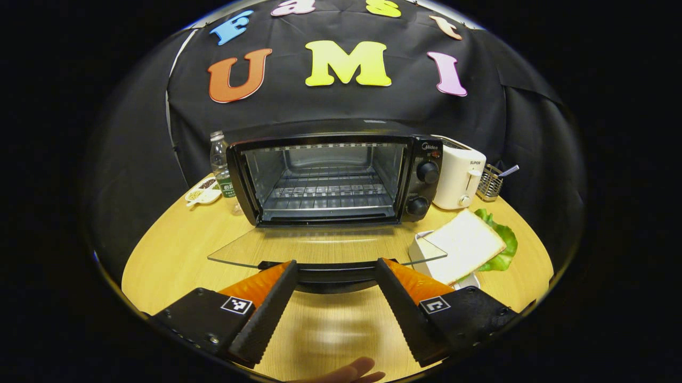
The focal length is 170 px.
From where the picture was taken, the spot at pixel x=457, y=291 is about 66 mm away.
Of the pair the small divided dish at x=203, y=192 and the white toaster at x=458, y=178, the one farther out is the small divided dish.
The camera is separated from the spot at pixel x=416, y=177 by 235 mm.
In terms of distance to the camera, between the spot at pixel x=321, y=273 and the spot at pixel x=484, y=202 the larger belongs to the spot at pixel x=484, y=202.
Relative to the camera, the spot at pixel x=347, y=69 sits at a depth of 473 mm.
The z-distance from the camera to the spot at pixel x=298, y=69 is 461 mm.
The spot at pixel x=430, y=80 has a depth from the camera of 466 mm.
